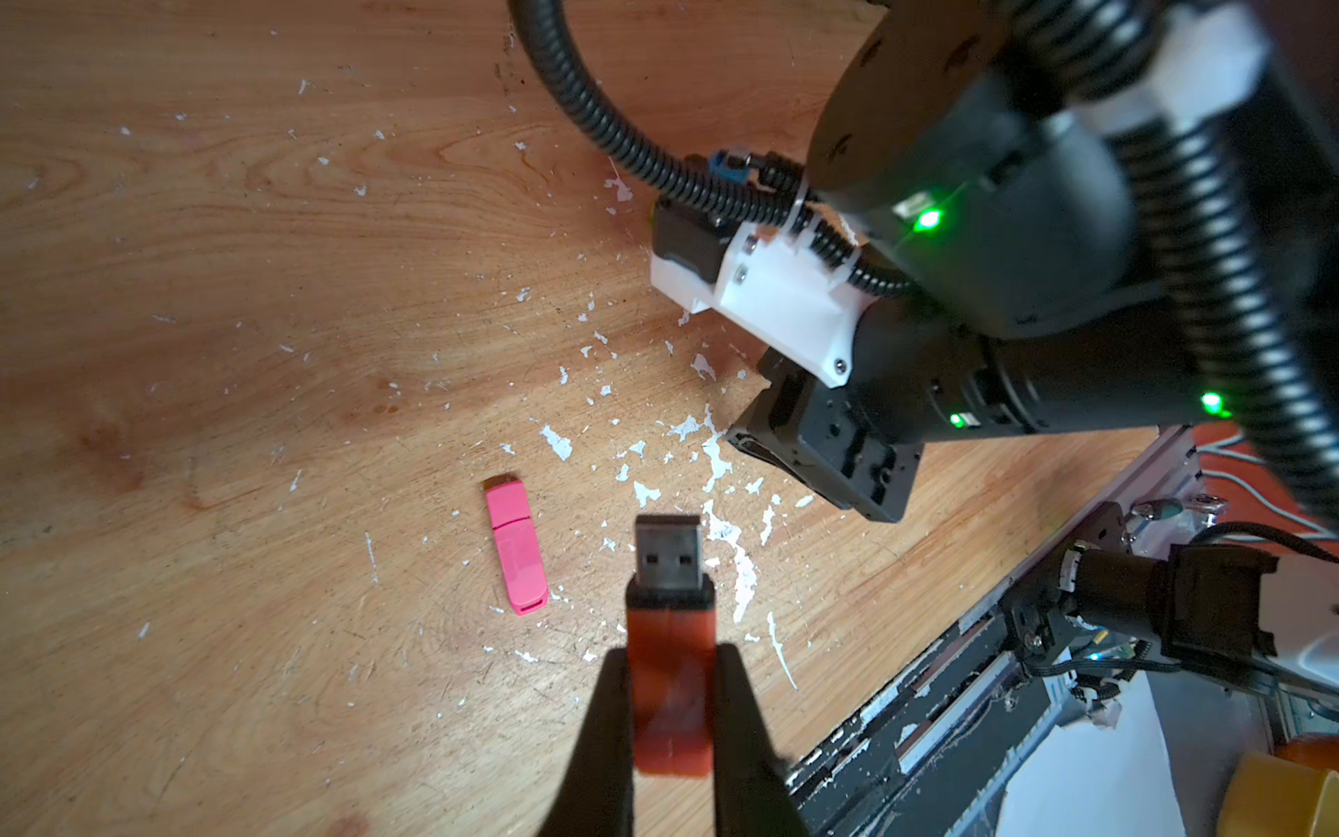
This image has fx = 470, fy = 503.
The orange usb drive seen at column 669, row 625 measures 1.5 cm across.
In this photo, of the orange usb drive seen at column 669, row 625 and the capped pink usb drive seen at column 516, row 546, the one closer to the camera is the orange usb drive.
